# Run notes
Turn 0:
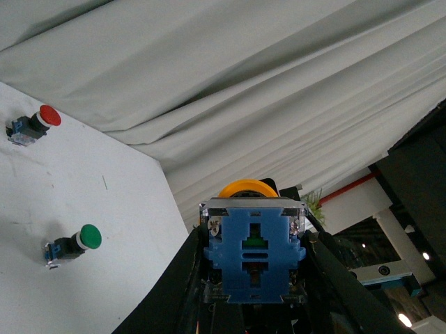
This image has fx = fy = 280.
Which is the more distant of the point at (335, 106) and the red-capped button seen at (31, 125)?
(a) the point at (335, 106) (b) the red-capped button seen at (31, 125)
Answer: a
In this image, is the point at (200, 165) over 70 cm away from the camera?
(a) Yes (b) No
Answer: a
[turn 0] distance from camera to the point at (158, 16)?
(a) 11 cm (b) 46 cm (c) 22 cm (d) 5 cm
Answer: b
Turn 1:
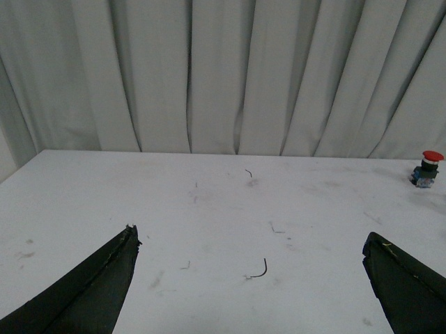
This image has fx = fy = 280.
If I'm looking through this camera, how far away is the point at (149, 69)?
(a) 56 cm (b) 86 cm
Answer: a
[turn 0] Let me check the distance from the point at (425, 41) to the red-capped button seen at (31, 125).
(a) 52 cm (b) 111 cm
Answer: b
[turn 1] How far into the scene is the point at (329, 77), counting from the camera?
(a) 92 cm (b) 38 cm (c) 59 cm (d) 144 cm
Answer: c
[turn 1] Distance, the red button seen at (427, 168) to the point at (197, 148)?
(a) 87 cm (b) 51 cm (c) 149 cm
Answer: b
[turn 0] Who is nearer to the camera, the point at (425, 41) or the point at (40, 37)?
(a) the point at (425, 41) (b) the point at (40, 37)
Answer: b
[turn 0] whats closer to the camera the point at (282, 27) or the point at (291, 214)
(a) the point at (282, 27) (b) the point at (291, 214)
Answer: b
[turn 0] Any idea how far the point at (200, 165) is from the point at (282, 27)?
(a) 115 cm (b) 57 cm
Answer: b
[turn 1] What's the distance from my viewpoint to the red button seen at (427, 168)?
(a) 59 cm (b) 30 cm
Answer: a
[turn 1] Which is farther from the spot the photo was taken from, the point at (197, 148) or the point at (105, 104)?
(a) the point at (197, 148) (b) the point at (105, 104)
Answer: a
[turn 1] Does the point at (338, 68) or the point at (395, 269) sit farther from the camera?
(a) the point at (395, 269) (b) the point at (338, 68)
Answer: b
